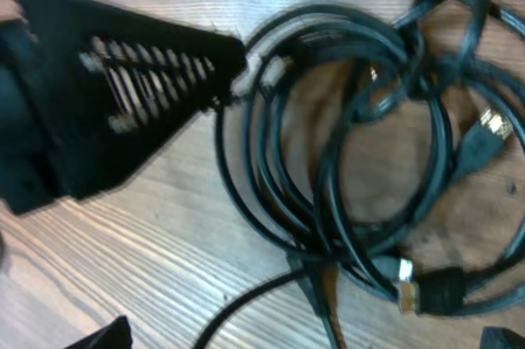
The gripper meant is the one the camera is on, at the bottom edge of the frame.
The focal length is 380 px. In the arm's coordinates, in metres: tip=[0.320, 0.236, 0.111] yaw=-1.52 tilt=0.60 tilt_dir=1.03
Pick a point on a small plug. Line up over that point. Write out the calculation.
Small plug: pixel (483, 141)
Going straight down, the gripper lands at: (424, 251)
Error right in the image ≈ 0.027 m
Error up in the image ≈ 0.057 m
Image right, in the arm's axes = (cos(yaw), sin(yaw)) = (cos(-1.52), sin(-1.52)) = (0.051, -0.999)
Image up, in the arm's axes = (-sin(yaw), cos(yaw)) = (0.999, 0.051)
Move = error right × image right + error up × image up = 0.027 × (0.051, -0.999) + 0.057 × (0.999, 0.051) = (0.058, -0.024) m
Target = tip + move = (0.320, 0.236) + (0.058, -0.024) = (0.378, 0.212) m
Length of the move = √(0.058² + (-0.024)²) = 0.063 m
Lined up before the move (within 0.02 m)? 0.063 ≥ 0.02, so no
